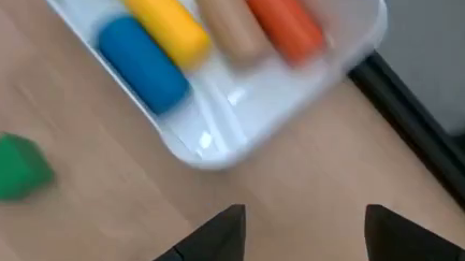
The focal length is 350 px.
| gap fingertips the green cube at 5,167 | 7 inches |
